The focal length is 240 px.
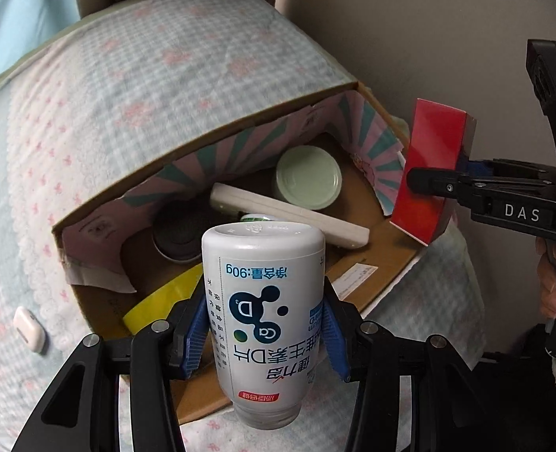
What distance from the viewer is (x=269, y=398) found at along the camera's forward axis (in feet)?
0.30

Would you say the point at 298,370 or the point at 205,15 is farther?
the point at 205,15

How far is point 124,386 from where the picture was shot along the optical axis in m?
0.19

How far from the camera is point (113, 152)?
23.8cm

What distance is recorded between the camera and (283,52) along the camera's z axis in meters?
0.33

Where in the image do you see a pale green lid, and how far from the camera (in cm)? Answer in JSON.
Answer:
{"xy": [308, 176], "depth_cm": 24.0}

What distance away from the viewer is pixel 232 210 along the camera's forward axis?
212 mm

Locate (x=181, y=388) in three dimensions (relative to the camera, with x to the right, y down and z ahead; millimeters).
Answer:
(-81, 142, 165)

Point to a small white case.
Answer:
[29,330]

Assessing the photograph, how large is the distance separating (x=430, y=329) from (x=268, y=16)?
61.6 centimetres

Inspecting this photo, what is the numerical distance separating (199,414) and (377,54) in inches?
26.97

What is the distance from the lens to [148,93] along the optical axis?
26.3 centimetres

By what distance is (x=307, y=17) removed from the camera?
50.6 centimetres

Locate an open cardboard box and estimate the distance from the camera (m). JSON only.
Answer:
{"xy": [202, 143], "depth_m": 0.170}

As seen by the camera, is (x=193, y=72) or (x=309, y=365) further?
(x=193, y=72)

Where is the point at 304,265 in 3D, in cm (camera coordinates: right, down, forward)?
(1.0, 1.5, 9.0)

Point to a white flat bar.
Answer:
[289, 215]

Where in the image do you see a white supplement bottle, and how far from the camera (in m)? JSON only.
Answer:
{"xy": [263, 305], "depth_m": 0.087}

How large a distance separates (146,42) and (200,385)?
487 mm

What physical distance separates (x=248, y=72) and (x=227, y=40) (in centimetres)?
9.4

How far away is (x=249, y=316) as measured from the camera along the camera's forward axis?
8.8 centimetres

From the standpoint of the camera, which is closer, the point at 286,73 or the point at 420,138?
the point at 420,138
